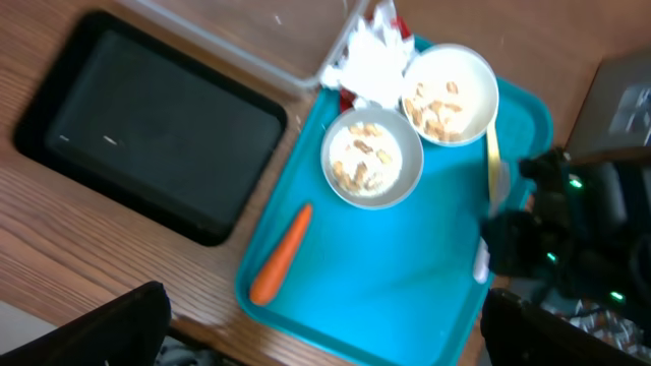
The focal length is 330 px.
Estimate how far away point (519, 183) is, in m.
0.44
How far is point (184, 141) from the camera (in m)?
0.41
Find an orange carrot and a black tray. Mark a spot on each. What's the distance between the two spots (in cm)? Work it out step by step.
Orange carrot: at (268, 283), depth ≈ 39.5 cm
Black tray: at (140, 123), depth ≈ 41.1 cm
Offset in the image plane ≈ 25.3 cm
Depth offset = 41.1 − 39.5 = 1.6 cm
Distance = √(offset in the image plane² + depth offset²) = √(25.3² + 1.6²) = 25.4 cm
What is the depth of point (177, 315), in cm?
41.3
